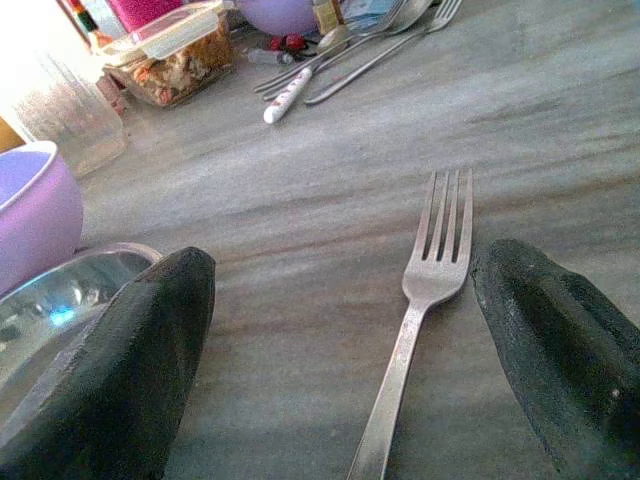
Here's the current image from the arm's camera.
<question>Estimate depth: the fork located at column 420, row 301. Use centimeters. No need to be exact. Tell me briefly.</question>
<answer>The camera is 14 centimetres from the fork located at column 420, row 301.</answer>
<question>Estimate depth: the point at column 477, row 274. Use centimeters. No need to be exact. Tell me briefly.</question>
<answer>The camera is 10 centimetres from the point at column 477, row 274.</answer>
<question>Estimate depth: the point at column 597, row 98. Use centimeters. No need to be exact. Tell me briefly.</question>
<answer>The camera is 20 centimetres from the point at column 597, row 98.</answer>
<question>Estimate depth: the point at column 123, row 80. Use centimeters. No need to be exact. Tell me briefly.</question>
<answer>The camera is 44 centimetres from the point at column 123, row 80.</answer>
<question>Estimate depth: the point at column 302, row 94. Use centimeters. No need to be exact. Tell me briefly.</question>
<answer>The camera is 33 centimetres from the point at column 302, row 94.</answer>
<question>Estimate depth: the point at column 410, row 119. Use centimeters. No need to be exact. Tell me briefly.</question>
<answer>The camera is 24 centimetres from the point at column 410, row 119.</answer>
